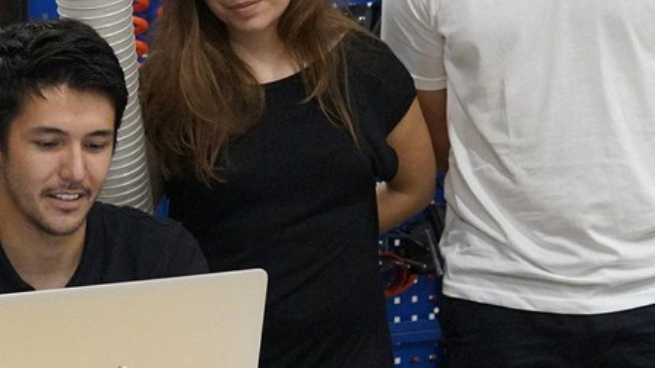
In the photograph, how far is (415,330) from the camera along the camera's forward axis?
329cm

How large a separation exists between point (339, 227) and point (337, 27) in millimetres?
302

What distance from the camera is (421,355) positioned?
3.32 metres

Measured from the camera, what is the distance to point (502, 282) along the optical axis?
8.42ft

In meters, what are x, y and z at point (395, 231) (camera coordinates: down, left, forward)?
(0.09, -0.13, 3.20)

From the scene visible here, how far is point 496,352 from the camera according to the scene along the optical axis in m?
2.56

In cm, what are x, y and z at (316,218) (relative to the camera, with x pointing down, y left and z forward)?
(5, 2, 247)

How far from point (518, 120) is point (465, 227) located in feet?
0.65

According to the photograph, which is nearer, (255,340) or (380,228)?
(255,340)

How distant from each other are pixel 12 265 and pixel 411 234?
1142 millimetres

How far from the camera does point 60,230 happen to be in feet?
7.06

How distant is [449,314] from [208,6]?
0.62 m

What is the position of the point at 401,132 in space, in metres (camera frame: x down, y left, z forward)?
(-0.08, -0.11, 2.60)

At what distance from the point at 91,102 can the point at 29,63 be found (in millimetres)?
97

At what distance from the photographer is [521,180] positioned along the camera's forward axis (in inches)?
100

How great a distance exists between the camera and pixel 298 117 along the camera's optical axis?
96.7 inches

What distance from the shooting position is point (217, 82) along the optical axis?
8.01 ft

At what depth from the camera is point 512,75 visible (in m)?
2.54

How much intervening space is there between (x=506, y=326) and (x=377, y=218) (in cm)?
27

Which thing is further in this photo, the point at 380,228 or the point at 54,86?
the point at 380,228

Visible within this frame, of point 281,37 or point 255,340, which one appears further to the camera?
point 281,37
